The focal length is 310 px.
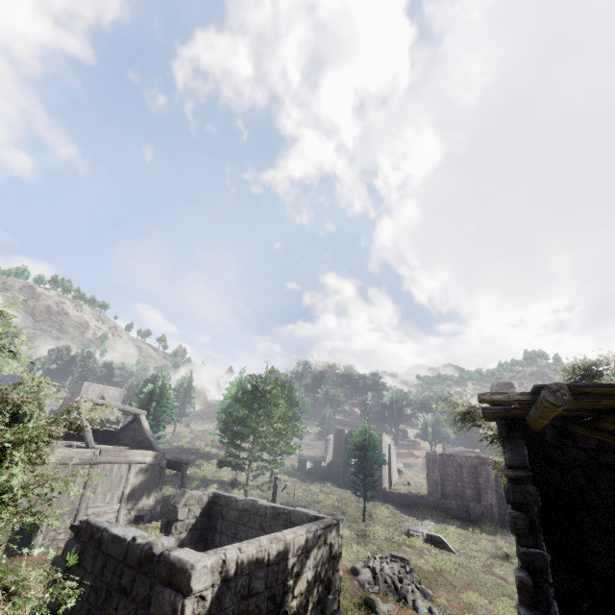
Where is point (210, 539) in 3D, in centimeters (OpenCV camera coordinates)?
(-363, 871, 1155)

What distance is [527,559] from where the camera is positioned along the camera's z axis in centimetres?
520

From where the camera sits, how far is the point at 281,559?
7133 millimetres

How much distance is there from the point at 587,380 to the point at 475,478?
97.4ft

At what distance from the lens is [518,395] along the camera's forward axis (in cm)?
458

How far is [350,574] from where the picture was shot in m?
16.5

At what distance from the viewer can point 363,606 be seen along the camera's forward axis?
13.5 meters

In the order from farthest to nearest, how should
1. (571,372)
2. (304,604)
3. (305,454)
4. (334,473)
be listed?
(305,454), (334,473), (571,372), (304,604)

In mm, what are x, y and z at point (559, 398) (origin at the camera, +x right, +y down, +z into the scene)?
(3094, 1114, 3771)

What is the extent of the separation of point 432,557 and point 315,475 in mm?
19110

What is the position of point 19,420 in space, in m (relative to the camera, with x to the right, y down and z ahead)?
(-8.83, 3.46, 9.43)

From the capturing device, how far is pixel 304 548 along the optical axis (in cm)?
791

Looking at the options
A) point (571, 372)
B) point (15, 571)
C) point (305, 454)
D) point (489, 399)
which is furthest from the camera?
point (305, 454)

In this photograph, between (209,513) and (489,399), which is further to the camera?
(209,513)

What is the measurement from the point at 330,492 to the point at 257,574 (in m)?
29.2

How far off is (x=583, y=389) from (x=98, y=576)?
932 cm

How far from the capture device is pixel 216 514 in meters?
11.8

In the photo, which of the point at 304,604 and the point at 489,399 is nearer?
the point at 489,399

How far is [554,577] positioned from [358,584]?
12.2 m

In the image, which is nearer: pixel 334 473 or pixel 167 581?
pixel 167 581

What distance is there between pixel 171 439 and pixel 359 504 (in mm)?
36549

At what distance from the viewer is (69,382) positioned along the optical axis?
71.9 metres

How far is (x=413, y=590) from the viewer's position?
1545 cm
